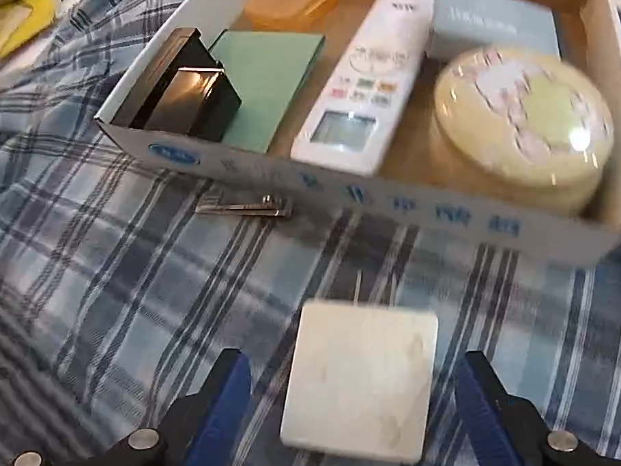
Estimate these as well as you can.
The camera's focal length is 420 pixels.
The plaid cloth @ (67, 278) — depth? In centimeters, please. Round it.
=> 18cm
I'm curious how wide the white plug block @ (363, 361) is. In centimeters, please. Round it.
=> 5cm
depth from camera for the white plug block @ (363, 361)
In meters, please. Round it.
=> 0.13m
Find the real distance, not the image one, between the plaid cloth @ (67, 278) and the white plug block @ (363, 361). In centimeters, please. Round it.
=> 16cm
